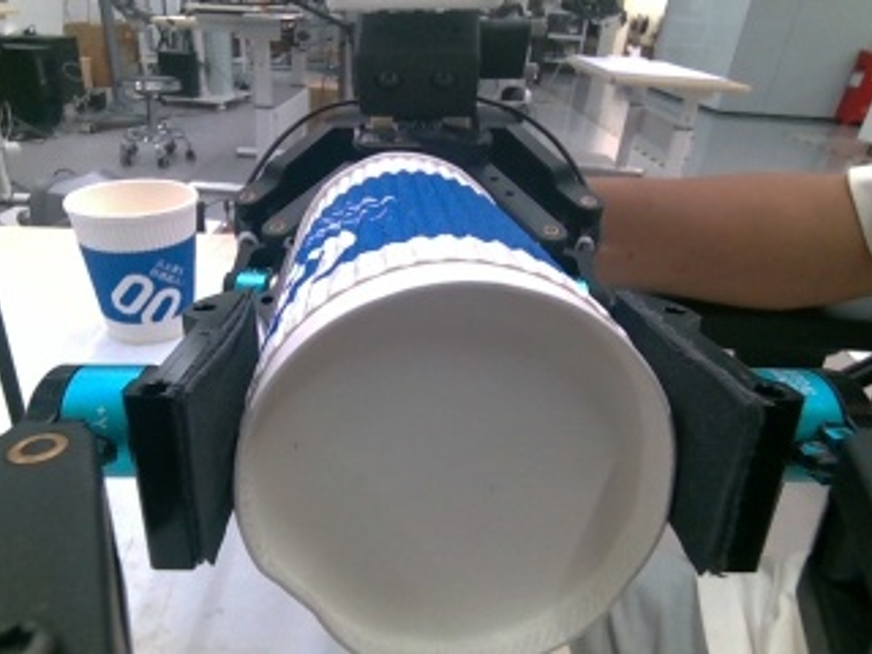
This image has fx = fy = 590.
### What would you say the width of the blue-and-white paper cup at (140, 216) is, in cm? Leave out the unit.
6.4

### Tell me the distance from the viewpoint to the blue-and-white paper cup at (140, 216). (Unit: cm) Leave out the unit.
34.2

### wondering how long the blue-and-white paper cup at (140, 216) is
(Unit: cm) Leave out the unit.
10.9

